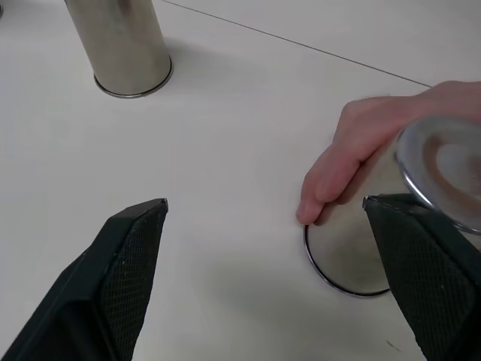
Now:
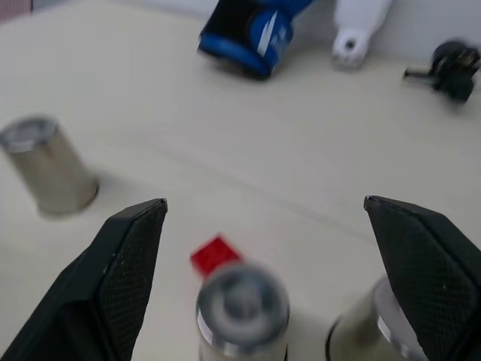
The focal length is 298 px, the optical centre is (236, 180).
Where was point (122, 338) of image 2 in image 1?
on the gripper
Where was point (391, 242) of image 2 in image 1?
on the gripper
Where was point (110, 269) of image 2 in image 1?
on the gripper
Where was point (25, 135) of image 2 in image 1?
out of view
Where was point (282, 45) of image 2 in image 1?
out of view
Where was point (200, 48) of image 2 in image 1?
out of view
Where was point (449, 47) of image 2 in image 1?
out of view
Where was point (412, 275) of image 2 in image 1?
on the gripper
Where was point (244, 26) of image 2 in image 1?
out of view
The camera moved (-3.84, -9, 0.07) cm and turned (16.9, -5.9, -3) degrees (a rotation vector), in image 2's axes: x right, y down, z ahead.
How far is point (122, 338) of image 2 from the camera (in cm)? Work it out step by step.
In image 1: it moves with the camera, so can't triangulate
Depth ≈ 6.7 cm
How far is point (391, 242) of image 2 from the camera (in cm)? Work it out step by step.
In image 1: it moves with the camera, so can't triangulate
Depth ≈ 8.7 cm
